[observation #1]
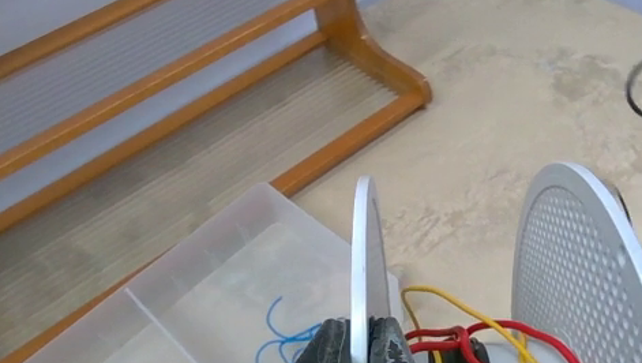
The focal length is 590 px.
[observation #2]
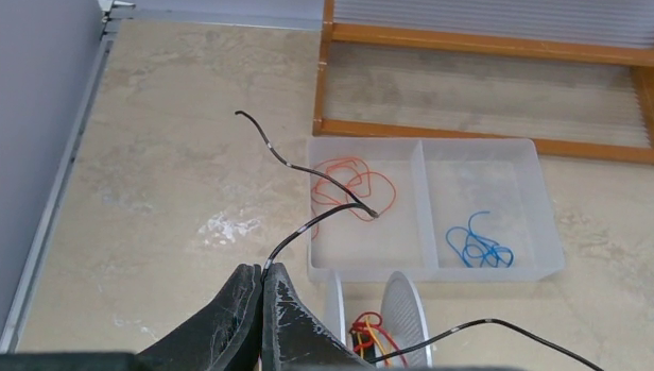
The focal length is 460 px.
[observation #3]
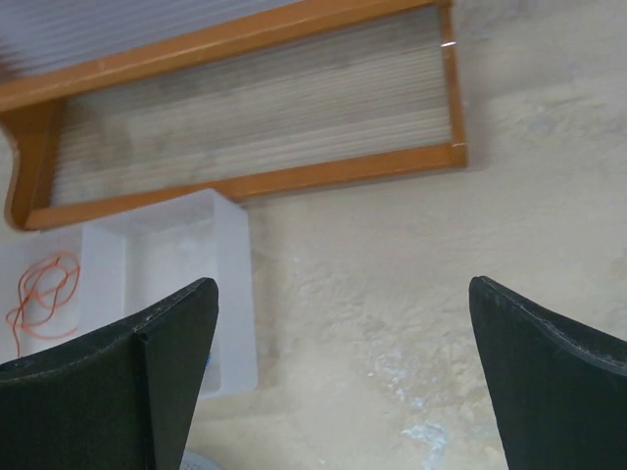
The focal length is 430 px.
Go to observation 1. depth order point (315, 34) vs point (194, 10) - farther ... Point (315, 34)
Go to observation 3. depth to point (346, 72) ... 42.5 cm
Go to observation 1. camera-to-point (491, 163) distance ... 57.0 cm
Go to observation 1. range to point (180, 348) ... 48.7 cm
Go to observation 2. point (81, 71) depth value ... 69.0 cm
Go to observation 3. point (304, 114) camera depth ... 43.0 cm
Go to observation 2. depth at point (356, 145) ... 59.9 cm
